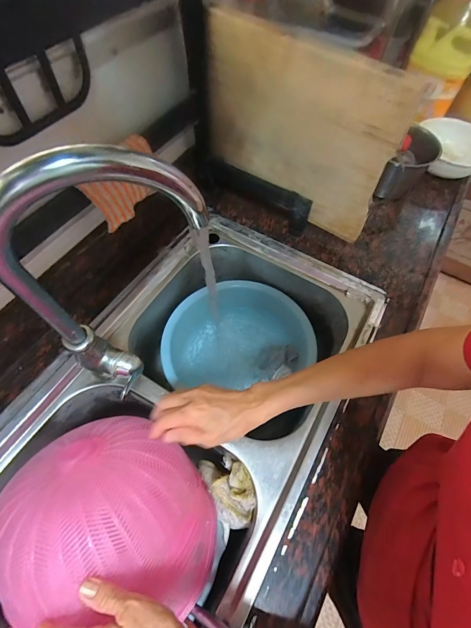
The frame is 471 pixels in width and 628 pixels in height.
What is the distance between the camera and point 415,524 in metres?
0.297

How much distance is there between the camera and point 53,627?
270 millimetres

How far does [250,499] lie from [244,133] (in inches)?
24.72

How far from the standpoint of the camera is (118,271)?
0.601 meters

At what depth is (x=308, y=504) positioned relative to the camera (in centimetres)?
41.6

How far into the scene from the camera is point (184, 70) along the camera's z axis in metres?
0.546

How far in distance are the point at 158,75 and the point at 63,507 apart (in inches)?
24.32

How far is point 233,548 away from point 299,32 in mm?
1045

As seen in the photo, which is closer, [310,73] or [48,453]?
[48,453]

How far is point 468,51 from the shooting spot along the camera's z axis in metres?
0.797

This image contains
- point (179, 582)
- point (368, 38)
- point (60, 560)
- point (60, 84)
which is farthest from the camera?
point (368, 38)

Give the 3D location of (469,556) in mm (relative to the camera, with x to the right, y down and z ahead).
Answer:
(189, 196, 226)

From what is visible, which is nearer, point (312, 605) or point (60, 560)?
point (60, 560)

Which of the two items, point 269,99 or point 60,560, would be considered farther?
point 269,99

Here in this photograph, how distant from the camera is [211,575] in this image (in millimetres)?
438

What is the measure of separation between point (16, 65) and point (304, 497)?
2.122 feet

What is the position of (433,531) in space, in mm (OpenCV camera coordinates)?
(188, 207, 269)

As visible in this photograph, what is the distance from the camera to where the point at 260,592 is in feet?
1.220

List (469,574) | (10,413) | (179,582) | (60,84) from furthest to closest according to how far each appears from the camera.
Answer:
(10,413) > (60,84) > (179,582) > (469,574)

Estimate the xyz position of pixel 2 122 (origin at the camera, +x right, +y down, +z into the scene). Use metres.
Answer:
(-0.269, -0.220, 0.387)

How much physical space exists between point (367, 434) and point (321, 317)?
26.8cm

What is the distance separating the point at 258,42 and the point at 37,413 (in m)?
0.653

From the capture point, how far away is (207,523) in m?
0.408
